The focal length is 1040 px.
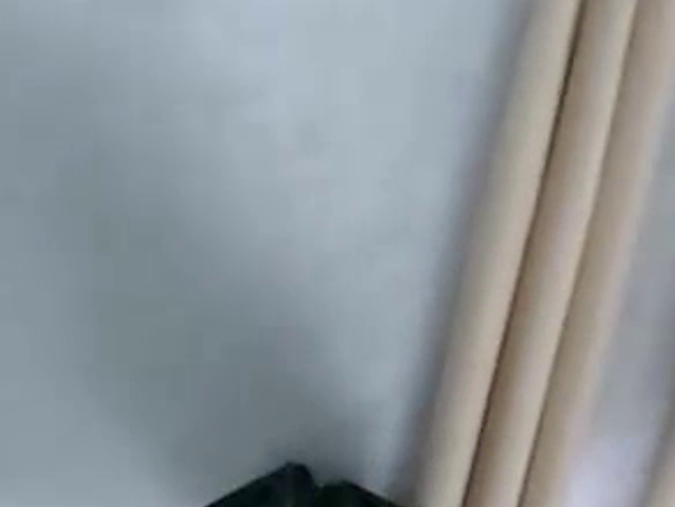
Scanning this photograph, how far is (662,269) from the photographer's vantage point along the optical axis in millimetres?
134

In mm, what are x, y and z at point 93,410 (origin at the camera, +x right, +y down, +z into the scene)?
(-32, 21, 136)

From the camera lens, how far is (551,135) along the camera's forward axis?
12.9 cm

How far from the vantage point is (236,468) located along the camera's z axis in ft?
0.46

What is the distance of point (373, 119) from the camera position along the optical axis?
5.04 inches

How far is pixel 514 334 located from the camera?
0.443 ft

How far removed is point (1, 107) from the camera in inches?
4.89

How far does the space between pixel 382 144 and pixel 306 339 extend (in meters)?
0.03

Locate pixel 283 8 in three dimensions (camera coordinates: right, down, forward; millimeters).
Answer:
(-6, -28, 124)

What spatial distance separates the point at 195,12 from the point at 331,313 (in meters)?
0.04

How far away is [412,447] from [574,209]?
3.9cm

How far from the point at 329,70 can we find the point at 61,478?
0.06 metres

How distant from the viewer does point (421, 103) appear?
12.8cm

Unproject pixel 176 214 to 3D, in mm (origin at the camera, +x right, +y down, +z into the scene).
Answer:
(-20, -5, 130)

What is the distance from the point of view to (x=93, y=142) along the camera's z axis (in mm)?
127

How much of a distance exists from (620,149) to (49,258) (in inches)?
2.82

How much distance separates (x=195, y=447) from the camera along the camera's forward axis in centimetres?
13.8

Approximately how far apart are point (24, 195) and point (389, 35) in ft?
0.16
